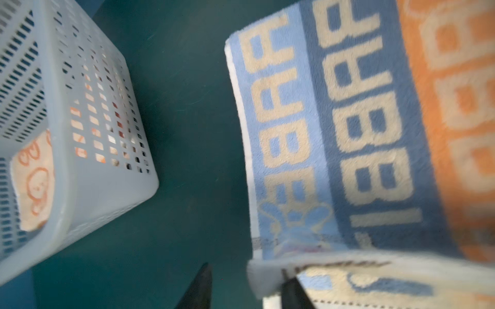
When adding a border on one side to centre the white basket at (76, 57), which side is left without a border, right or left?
right
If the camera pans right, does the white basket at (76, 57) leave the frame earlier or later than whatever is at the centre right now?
earlier
